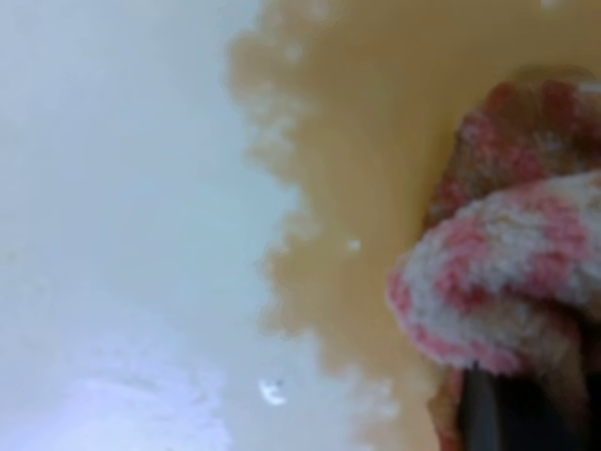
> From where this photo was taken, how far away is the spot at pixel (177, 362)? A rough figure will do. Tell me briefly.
Maybe 15 centimetres.
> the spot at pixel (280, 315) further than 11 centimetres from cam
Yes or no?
Yes
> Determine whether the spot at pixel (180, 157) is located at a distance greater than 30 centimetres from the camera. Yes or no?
No
